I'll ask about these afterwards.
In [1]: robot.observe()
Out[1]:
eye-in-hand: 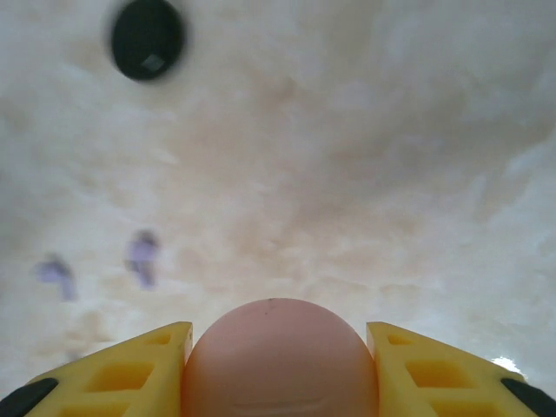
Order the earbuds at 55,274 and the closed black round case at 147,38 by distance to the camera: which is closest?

The closed black round case.

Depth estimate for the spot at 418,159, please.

16.3 centimetres.

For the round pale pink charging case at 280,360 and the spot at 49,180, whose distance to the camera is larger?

The spot at 49,180.

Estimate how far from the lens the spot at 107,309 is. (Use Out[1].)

23.9 centimetres.

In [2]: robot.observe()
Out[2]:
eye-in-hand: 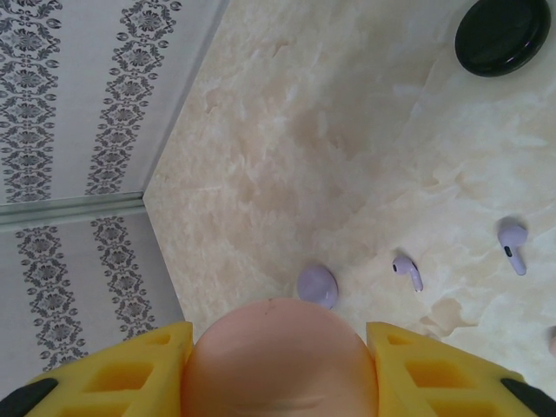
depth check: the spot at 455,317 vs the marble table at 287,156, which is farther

The marble table at 287,156.

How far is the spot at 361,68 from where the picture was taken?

29.6 centimetres.

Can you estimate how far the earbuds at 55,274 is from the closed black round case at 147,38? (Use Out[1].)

17.5 centimetres.

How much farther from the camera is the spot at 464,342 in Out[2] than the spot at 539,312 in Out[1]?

11.2 centimetres.

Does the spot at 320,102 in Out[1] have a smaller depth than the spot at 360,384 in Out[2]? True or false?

False.

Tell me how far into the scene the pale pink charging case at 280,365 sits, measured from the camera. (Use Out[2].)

7.4 centimetres.

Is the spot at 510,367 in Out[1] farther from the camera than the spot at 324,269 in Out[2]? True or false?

False.

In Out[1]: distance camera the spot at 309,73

17.8 centimetres.

